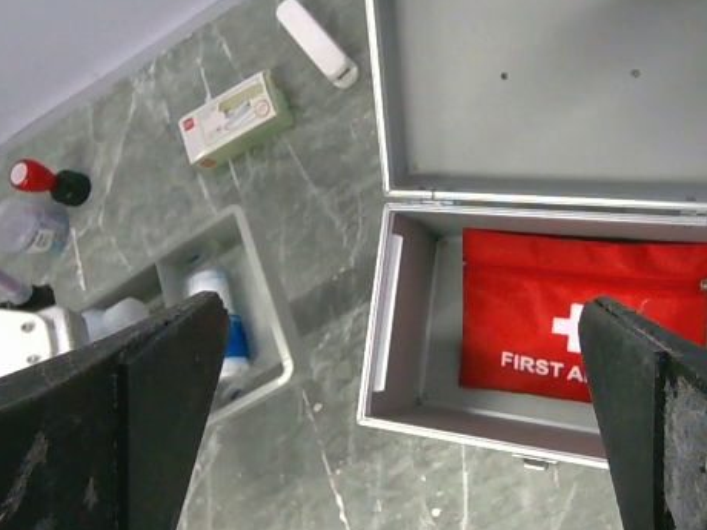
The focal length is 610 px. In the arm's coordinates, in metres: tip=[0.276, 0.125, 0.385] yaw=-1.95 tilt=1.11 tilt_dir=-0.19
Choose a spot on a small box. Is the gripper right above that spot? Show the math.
Small box: at (572, 86)
Going straight down, the gripper lands at: (583, 339)
Gap right in the image ≈ 0.014 m
Gap up in the image ≈ 0.163 m
Image right, in the arm's axes = (cos(yaw), sin(yaw)) = (cos(-1.95), sin(-1.95)) = (-0.370, -0.929)
Image up, in the arm's axes = (-sin(yaw), cos(yaw)) = (0.929, -0.370)
Move = gap right × image right + gap up × image up = 0.014 × (-0.370, -0.929) + 0.163 × (0.929, -0.370) = (0.146, -0.073) m
New position = tip + move = (0.276, 0.125) + (0.146, -0.073) = (0.422, 0.052) m
Length of the move = √(0.146² + (-0.073)²) = 0.163 m
Lined up (within 0.02 m)? 0.163 ≥ 0.02, so no
